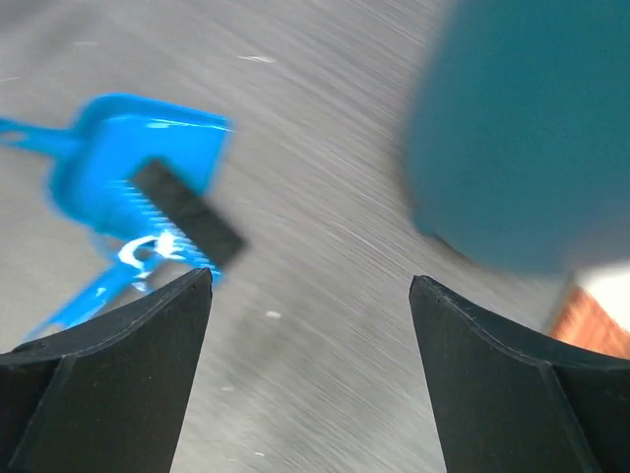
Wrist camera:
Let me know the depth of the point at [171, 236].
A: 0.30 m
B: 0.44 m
A
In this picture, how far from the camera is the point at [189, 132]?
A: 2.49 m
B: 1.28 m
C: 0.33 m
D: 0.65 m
C
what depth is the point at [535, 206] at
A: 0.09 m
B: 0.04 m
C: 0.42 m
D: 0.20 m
D
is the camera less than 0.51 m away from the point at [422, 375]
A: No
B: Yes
B
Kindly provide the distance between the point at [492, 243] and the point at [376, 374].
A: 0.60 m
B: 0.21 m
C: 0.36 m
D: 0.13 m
D
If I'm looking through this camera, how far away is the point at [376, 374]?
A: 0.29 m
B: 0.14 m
A
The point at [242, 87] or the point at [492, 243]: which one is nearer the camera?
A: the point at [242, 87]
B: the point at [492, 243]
B
